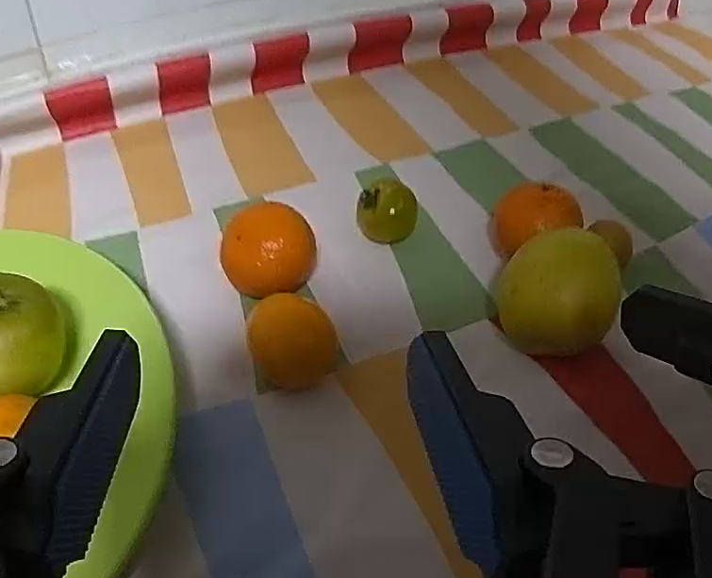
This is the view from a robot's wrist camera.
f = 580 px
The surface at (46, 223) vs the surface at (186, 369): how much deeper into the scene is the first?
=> Roughly 59 mm
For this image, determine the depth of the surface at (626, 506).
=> Roughly 77 mm
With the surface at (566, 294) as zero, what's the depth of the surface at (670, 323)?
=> Roughly -64 mm
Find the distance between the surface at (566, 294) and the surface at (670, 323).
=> Roughly 64 mm
